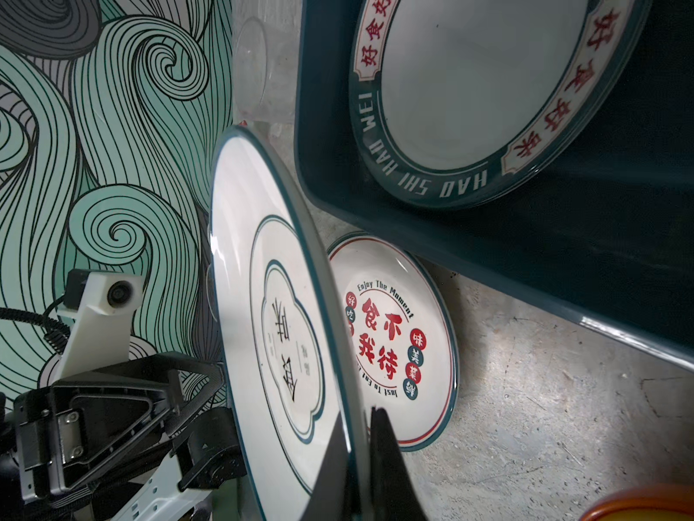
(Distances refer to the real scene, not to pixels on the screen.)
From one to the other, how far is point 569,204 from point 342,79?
20.5 centimetres

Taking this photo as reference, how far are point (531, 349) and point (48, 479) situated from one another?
0.327 m

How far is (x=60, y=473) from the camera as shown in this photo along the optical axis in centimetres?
19.6

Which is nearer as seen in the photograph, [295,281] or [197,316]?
[295,281]

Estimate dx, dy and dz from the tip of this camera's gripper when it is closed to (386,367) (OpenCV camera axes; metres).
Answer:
(0.038, 0.053, 0.203)

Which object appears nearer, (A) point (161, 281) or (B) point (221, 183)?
(B) point (221, 183)

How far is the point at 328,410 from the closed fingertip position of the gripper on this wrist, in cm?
3.1

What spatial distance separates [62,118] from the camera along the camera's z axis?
47.6 cm

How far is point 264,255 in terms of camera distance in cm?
15.0

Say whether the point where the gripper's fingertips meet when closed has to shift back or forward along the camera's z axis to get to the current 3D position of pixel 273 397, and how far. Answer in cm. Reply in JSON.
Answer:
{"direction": "forward", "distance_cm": 8.4}

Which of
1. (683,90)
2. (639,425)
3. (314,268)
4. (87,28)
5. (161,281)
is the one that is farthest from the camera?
(161,281)

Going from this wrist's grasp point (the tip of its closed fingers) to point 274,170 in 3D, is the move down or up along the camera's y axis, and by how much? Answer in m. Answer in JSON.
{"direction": "up", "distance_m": 0.074}

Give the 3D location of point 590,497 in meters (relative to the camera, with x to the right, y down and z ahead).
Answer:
(0.153, 0.140, 0.177)

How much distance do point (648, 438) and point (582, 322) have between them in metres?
0.108

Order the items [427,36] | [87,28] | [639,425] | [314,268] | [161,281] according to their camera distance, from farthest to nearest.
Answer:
1. [161,281]
2. [87,28]
3. [427,36]
4. [639,425]
5. [314,268]

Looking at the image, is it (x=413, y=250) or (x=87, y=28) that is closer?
(x=413, y=250)

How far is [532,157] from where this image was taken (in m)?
0.150

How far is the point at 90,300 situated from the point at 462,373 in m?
0.304

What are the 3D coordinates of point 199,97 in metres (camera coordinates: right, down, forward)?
(-0.284, -0.297, 0.577)

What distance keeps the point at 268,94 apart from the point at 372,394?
1.389 feet

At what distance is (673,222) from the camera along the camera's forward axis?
134mm

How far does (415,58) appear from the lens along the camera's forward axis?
0.719ft

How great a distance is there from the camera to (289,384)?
158 mm

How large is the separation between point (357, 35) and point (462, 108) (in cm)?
11.6

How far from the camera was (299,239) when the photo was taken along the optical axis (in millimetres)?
74

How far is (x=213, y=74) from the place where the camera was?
0.582 meters

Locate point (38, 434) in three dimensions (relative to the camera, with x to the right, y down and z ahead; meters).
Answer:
(-0.200, 0.106, 0.202)
